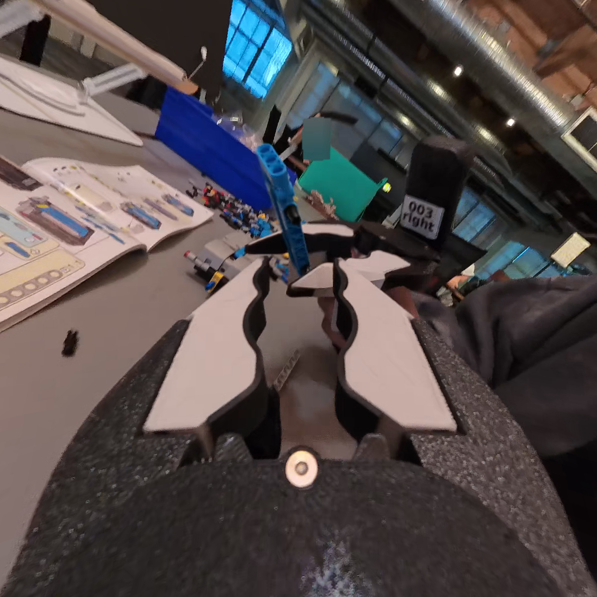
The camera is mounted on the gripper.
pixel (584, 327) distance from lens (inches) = 11.1
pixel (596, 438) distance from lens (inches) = 8.8
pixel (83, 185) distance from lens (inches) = 10.9
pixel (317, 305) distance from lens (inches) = 17.3
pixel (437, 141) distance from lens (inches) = 8.2
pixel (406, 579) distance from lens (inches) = 1.6
